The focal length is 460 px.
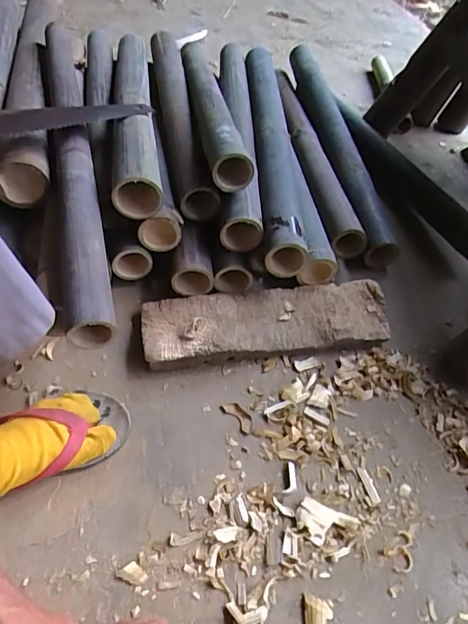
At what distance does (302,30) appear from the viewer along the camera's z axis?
116.5 cm

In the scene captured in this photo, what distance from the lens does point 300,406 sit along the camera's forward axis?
58.2 cm

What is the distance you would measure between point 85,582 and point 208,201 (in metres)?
0.47

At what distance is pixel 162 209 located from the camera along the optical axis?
0.60 meters

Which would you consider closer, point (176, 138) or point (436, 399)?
point (436, 399)

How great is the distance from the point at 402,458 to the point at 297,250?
287 mm

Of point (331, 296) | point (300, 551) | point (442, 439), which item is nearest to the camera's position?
point (300, 551)

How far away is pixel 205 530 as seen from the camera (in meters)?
0.49

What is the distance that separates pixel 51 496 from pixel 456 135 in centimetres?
103.3

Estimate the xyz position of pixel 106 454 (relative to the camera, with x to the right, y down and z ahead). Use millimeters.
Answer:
(-147, 164, 526)

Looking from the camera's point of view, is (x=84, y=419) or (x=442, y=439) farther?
(x=442, y=439)

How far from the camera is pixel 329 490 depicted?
0.53 m

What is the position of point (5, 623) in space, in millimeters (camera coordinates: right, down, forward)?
(-144, 196, 289)

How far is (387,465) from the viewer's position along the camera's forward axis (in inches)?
21.65

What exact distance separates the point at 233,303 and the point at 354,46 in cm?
89.1

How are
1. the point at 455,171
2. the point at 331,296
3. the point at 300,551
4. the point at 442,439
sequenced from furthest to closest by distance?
1. the point at 455,171
2. the point at 331,296
3. the point at 442,439
4. the point at 300,551

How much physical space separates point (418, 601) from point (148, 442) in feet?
1.09

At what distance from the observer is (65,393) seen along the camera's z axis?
1.818ft

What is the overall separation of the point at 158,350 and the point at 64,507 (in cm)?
20.4

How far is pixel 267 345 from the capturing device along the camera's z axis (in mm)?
607

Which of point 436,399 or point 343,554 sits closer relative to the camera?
point 343,554

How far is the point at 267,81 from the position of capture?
82.2 cm

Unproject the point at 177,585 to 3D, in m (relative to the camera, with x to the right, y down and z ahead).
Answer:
(-0.057, 0.277, 0.464)
